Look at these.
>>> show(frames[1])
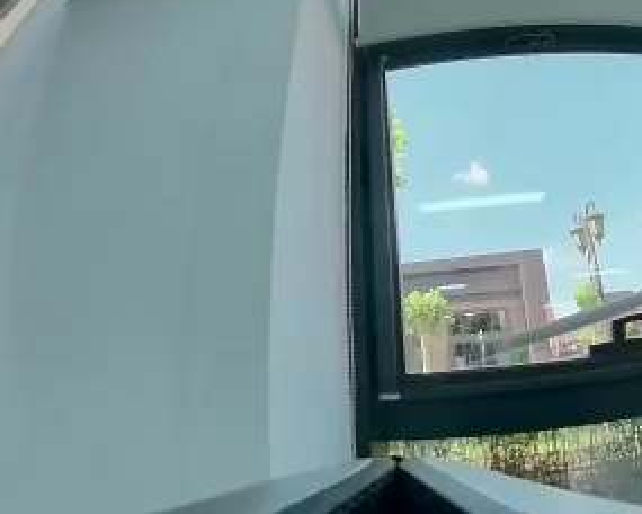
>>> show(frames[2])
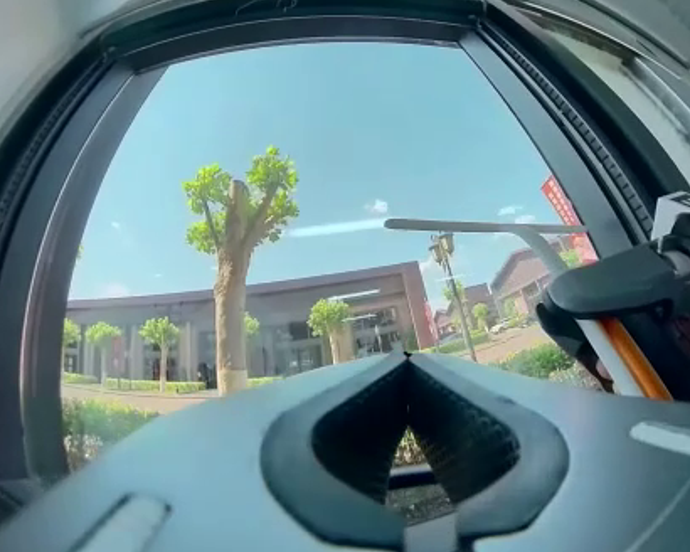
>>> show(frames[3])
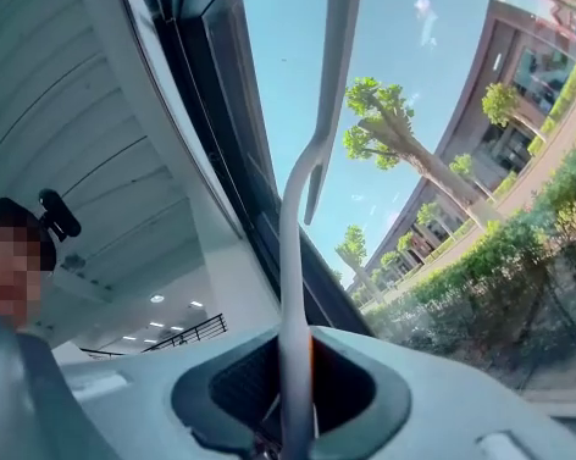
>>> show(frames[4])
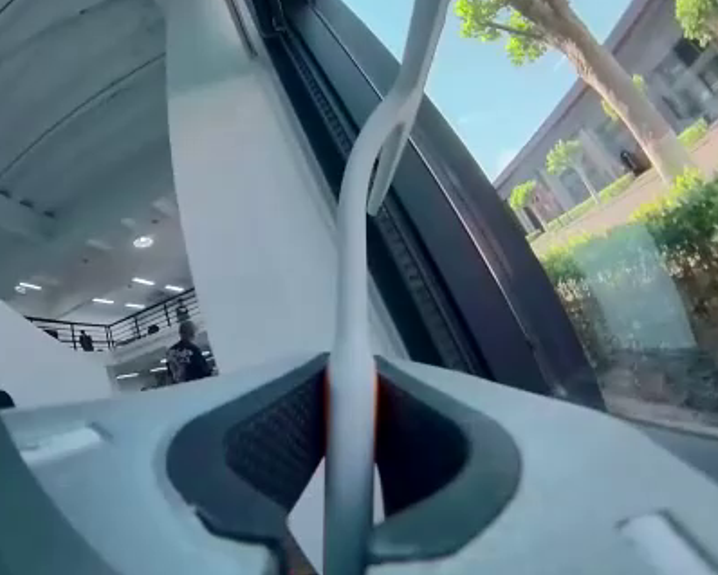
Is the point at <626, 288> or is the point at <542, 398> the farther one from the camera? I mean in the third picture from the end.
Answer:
the point at <626, 288>
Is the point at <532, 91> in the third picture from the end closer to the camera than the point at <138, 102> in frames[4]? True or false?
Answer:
true
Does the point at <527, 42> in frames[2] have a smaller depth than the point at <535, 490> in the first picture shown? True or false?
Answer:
false
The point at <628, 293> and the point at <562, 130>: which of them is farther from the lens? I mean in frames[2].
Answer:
the point at <562, 130>
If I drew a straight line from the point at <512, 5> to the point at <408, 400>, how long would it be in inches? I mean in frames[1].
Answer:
33.2 inches
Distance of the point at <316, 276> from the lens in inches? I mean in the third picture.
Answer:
28.2 inches
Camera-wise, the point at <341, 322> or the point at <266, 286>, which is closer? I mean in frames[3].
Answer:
the point at <341, 322>
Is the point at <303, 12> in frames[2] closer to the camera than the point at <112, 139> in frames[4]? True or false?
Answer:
true
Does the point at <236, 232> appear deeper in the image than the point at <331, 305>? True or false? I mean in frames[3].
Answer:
true
